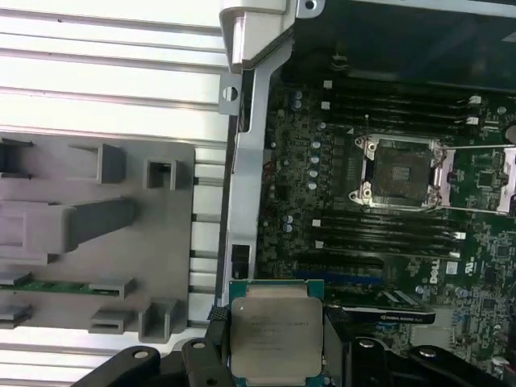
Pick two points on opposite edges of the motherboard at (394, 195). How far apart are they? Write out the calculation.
Real size ≈ 27.3 cm
Endpoints: (383, 340), (403, 84)
Apparent size = sqrt((403 - 383)^2 + (340 - 84)^2) = 257 px
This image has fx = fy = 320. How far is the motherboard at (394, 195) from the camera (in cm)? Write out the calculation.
Distance = focal length * real size / apparent size = 320 * 27.3 / 257 = 34.0 cm
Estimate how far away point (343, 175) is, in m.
0.333
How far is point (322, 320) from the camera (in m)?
0.146
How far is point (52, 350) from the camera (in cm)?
34.8
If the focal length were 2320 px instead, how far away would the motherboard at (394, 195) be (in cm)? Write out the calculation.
Distance = focal length * real size / apparent size = 2320 * 27.3 / 257 = 246.4 cm
